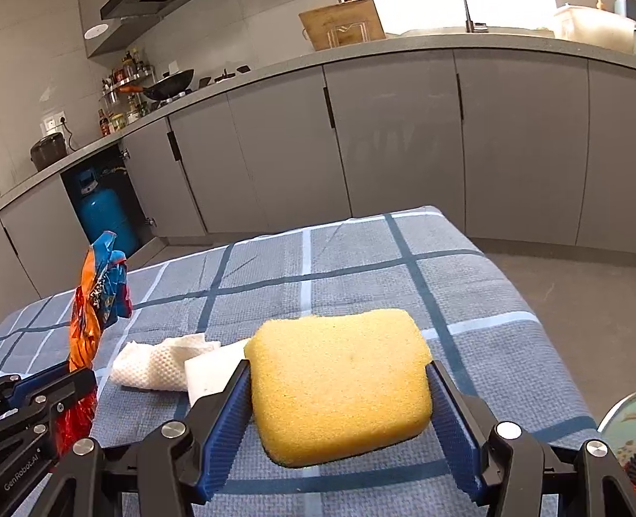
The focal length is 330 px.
Prompt: For my depth test, please say which of the yellow sponge located at (340, 385) and pixel (487, 154) is the farther object. Reply in plain English.
Response: Farther: pixel (487, 154)

Prompt: Of pixel (259, 308) and pixel (480, 21), which is a longer way from the camera? Reply in plain English.
Response: My answer is pixel (480, 21).

Prompt: Tell me the distance from the camera to pixel (138, 257). (in centimeters) Reply in plain English.
Response: 175.8 cm or so.

